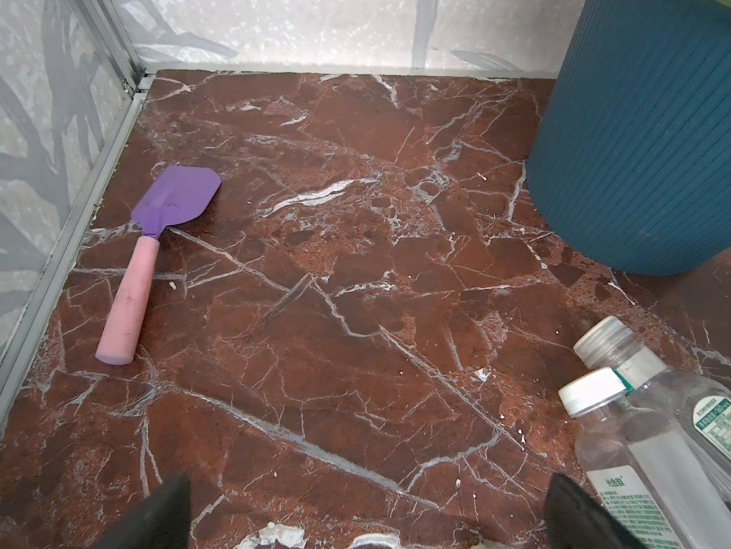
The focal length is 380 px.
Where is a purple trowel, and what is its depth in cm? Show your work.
Location: (179, 195)
Edges: (96, 356), (191, 167)
Size in pixels = sqrt((191 - 96)**2 + (356 - 167)**2) = 212 px
Real size ~ 19.4 cm
Distance = focal length * real size / size in pixels = 380 * 19.4 / 212 = 34.8 cm
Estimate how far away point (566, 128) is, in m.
0.312
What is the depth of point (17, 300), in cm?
37.8
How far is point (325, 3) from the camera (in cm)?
45.7
